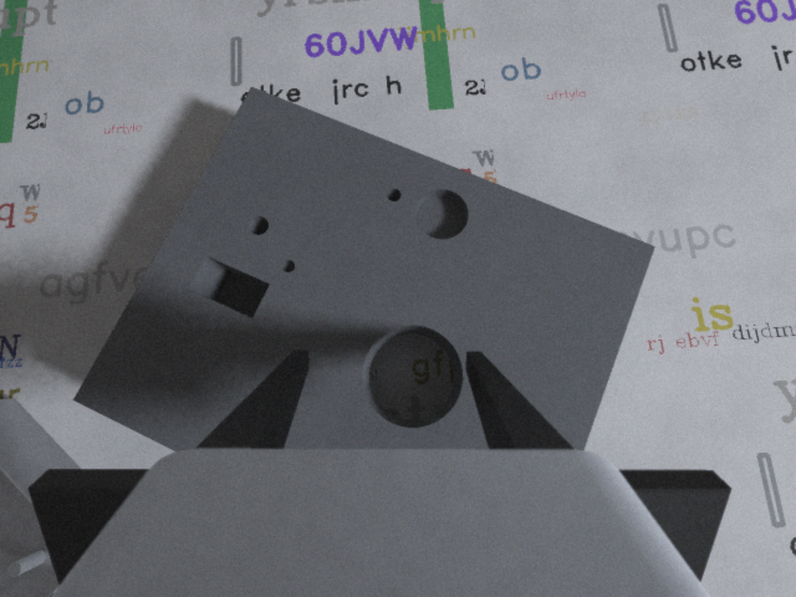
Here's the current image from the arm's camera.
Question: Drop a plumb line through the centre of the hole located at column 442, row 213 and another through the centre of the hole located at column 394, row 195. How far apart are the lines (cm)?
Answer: 2.3

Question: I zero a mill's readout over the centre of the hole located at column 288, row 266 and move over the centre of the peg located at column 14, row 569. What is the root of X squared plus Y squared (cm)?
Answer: 14.5

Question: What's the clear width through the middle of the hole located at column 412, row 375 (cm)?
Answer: 4.1

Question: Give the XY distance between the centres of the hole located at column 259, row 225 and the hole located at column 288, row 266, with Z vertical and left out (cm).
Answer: 2.3

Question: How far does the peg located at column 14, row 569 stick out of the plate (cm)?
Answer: 1.1

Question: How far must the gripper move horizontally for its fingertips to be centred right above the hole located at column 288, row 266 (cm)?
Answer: 5.9

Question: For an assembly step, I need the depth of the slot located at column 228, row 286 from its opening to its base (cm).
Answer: 2.7

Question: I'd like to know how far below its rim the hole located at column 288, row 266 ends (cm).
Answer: 0.6

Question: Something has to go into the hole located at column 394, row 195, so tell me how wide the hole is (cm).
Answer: 0.6

